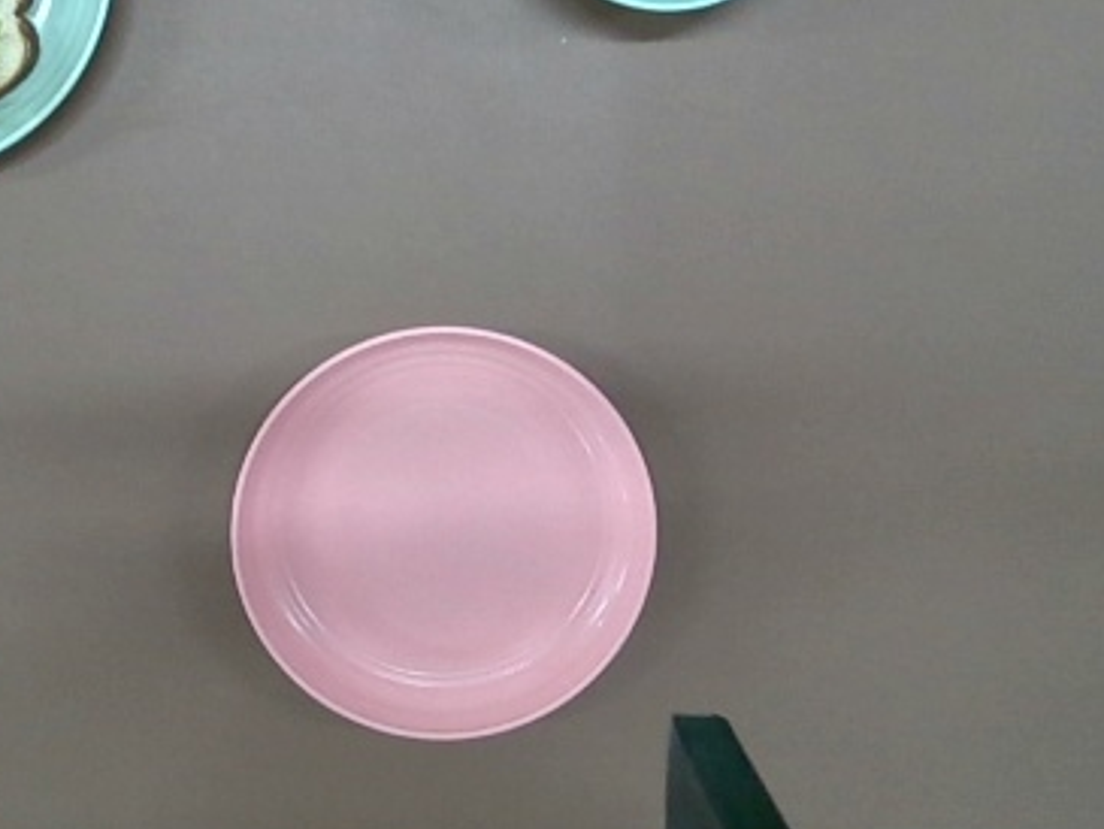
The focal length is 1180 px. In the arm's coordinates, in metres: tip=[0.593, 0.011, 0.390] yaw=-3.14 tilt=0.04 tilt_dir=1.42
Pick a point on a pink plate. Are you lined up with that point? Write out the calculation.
Pink plate: at (446, 521)
Spot straight below the gripper: (384, 321)
Gap right in the picture ~ 0.028 m
Gap up in the picture ~ -0.097 m
Picture right, in the arm's axes = (cos(yaw), sin(yaw)) = (cos(-3.14), sin(-3.14)) = (-1.000, -0.002)
Picture up, in the arm's axes = (-sin(yaw), cos(yaw)) = (0.002, -1.000)
Move = gap right * picture right + gap up * picture up = 0.028 * (-1.000, -0.002) + (-0.097) * (0.002, -1.000) = (-0.028, 0.097) m
New position = tip + move = (0.593, 0.011) + (-0.028, 0.097) = (0.565, 0.108) m
Distance to move = sqrt((-0.028)**2 + 0.097**2) = 0.101 m
Lined up (within 0.02 m)? 0.101 >= 0.02, so no
